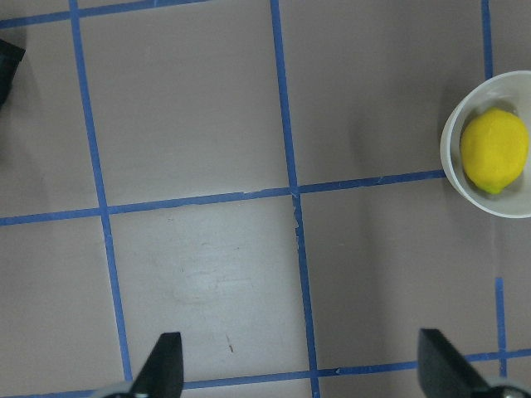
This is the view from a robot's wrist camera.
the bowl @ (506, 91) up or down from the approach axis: up
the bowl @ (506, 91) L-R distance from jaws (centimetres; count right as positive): 25.7
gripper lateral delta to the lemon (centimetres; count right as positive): 22.6
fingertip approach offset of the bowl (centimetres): 29.7
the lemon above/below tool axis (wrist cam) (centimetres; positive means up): 9.2
